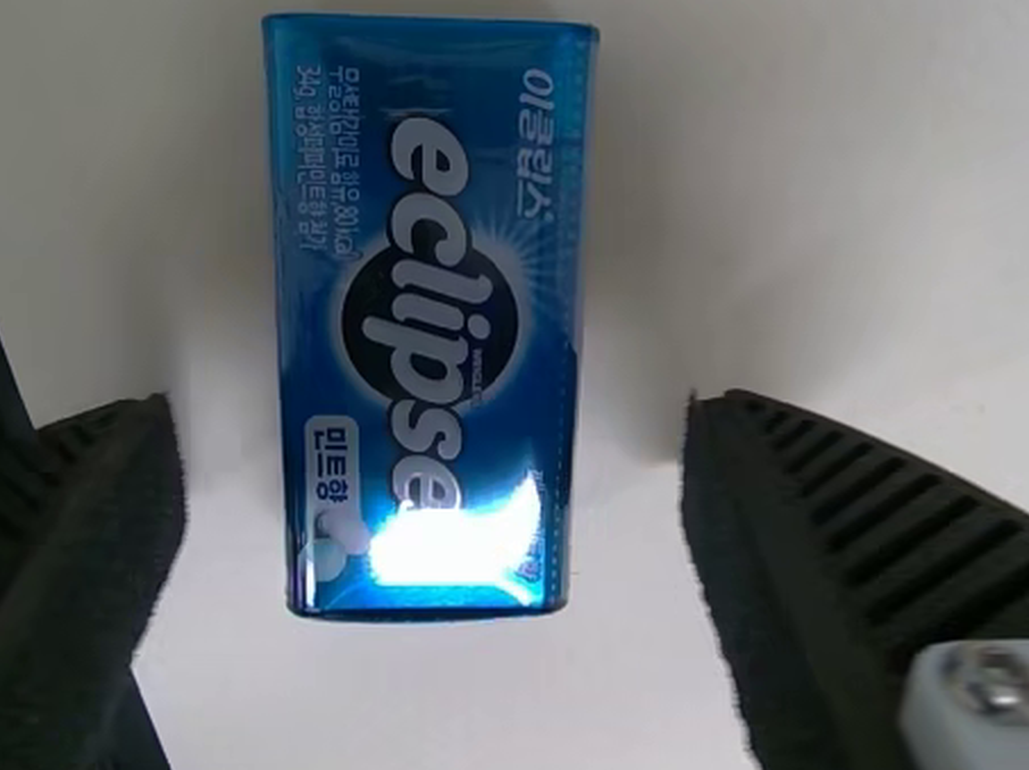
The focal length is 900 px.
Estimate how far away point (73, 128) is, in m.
0.12
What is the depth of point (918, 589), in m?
0.08
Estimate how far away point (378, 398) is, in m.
0.11
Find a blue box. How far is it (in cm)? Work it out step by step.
Position in the image: (428, 137)
Opposite edges: (410, 618), (430, 19)
Apparent span = sqrt((430 - 410)**2 + (618 - 19)**2) = 599 px
Real span ~ 7.5 cm
Distance = focal length * real span / apparent span = 900 * 7.5 / 599 = 11.3 cm
